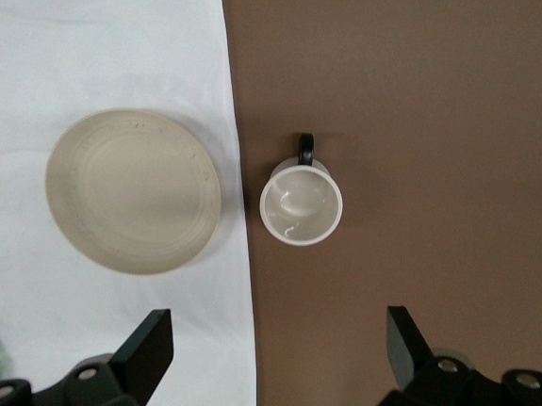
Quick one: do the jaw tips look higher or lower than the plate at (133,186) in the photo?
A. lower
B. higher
A
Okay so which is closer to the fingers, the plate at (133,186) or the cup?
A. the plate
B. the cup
B
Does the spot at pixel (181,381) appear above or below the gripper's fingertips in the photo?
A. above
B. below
B
